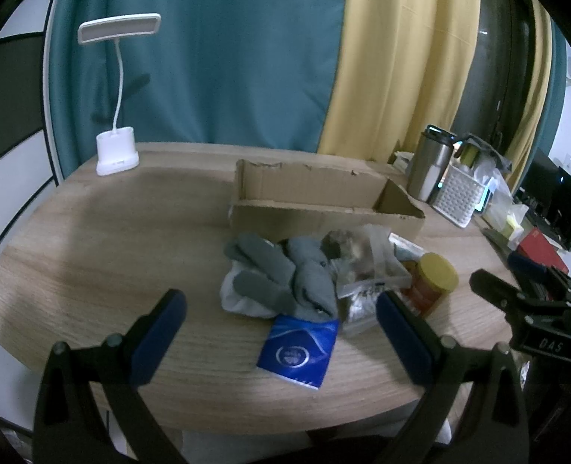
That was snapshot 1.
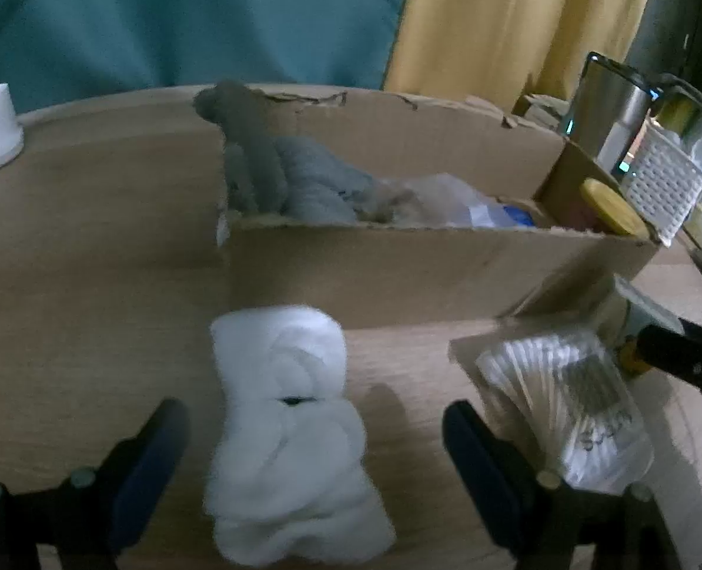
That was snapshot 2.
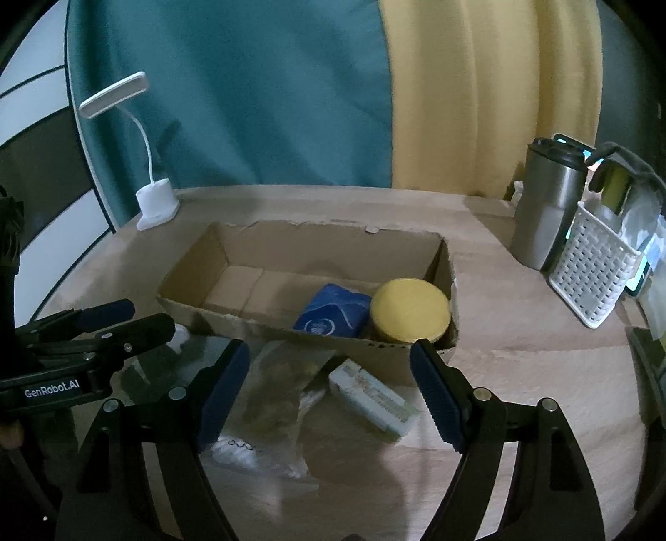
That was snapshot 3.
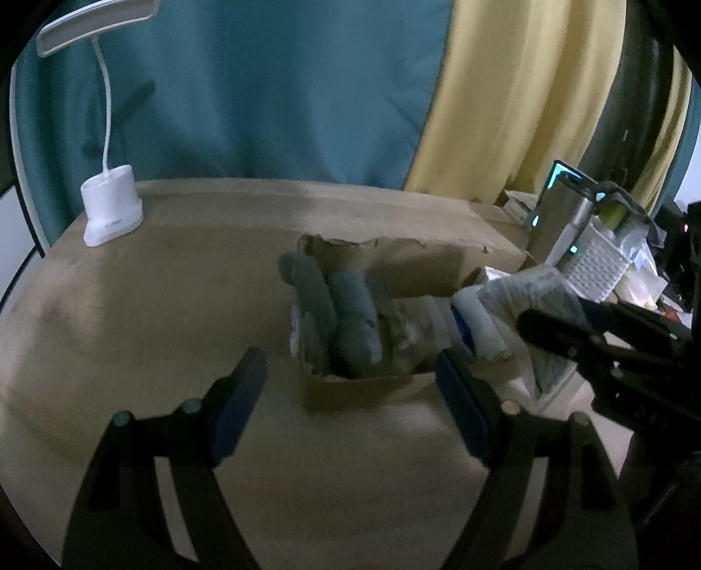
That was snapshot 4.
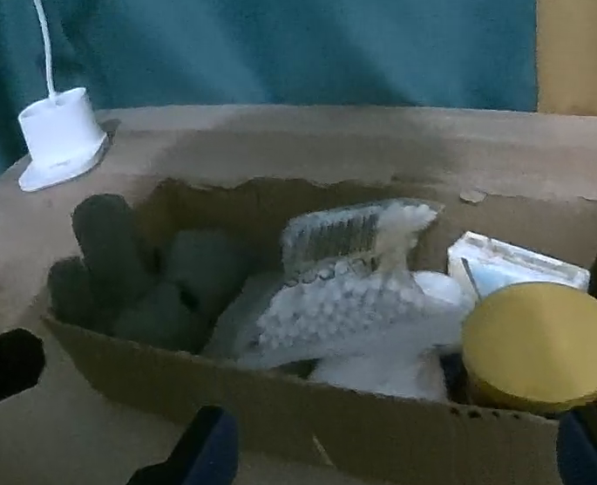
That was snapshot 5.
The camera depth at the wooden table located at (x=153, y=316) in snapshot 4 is 0.203 m.
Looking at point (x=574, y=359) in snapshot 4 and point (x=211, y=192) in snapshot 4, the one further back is point (x=211, y=192) in snapshot 4.
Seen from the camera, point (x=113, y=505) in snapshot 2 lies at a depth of 0.053 m.
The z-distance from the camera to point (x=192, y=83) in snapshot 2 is 0.384 m.
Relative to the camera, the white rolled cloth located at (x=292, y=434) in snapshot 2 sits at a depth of 0.100 m.
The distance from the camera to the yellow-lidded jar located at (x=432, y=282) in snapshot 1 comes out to 0.194 m.
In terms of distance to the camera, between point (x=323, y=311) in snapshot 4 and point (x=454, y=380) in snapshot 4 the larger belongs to point (x=323, y=311) in snapshot 4.
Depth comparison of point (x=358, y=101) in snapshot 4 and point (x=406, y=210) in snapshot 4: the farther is point (x=406, y=210) in snapshot 4.
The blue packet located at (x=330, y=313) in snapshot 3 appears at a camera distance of 0.225 m.
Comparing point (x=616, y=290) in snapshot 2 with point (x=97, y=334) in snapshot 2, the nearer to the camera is point (x=97, y=334) in snapshot 2.
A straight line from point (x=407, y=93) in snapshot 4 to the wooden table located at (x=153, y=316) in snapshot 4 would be 0.460 m long.
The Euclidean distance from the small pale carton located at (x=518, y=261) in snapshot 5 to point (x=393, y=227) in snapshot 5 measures 0.058 m.
